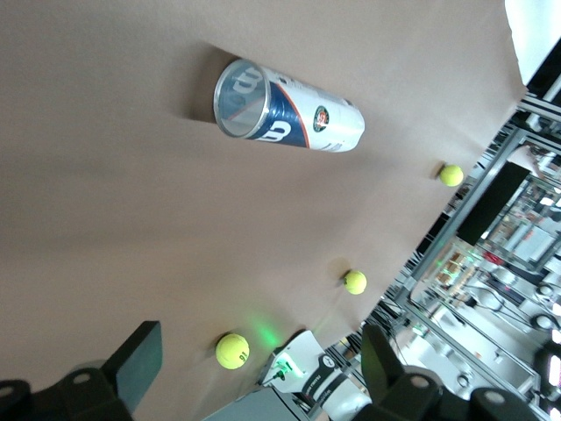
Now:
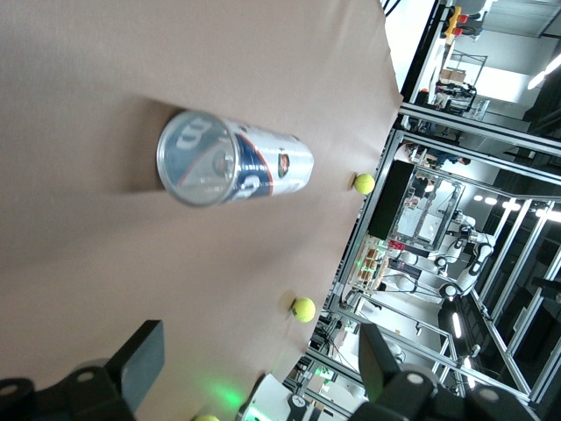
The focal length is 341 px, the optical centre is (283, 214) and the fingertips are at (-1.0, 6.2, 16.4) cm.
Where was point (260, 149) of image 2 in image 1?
[295, 100]
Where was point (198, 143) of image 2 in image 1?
[253, 90]
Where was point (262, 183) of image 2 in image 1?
[294, 131]
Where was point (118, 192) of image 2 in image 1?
[181, 116]
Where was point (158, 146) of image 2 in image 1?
[216, 86]
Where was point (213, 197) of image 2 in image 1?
[246, 132]
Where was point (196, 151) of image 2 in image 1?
[251, 97]
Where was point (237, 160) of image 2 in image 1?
[265, 104]
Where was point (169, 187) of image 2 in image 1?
[219, 119]
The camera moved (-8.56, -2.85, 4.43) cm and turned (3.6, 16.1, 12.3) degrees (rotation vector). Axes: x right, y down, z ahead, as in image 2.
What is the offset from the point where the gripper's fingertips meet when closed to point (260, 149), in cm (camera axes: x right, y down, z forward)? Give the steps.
Same point in image 1: (295, 100)
Lens distortion: small
Without the rotation = (295, 100) rotated by (-3.6, -16.1, -12.3) degrees = (176, 130)
Disparity in x = 176 - 260 = -84 px
Pixels from centre = 176 - 283 = -107 px
Depth = (focal length * move right - pixels from centre * move ahead) / disparity = (341 * (-8.56) - (-107) * 4.43) / (-84) = (-2918.96 - (-474.01)) / (-84) = -2444.95 / (-84) = 29.1 cm
Right of the camera = (x - centre x) * depth / focal length = (260 - 283) * 29.1 / 341 = -2.0 cm
Down from the camera = (y - centre y) * depth / focal length = (149 - 214) * 29.1 / 341 = -5.5 cm
Offset = (right, down, depth) - fingertips = (-2.0, -5.5, 29.1) - (-1.0, 6.2, 16.4) = (-1.0, -11.7, 12.7) cm
Between the fingers? no
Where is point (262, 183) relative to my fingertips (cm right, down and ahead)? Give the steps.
Same point in image 1: (294, 131)
Lens distortion: small
Without the rotation = (294, 131) rotated by (-3.6, -16.1, -12.3) degrees = (181, 161)
Disparity in x = 181 - 262 = -81 px
Pixels from centre = 181 - 283 = -102 px
Depth = (focal length * move right - pixels from centre * move ahead) / disparity = (341 * (-8.56) - (-102) * 4.43) / (-81) = (-2918.96 - (-451.86)) / (-81) = -2467.1 / (-81) = 30.5 cm
Right of the camera = (x - centre x) * depth / focal length = (262 - 283) * 30.5 / 341 = -1.9 cm
Down from the camera = (y - centre y) * depth / focal length = (183 - 214) * 30.5 / 341 = -2.8 cm
Offset = (right, down, depth) - fingertips = (-1.9, -2.8, 30.5) - (-1.0, 6.2, 16.4) = (-0.9, -9.0, 14.1) cm
Between the fingers? no
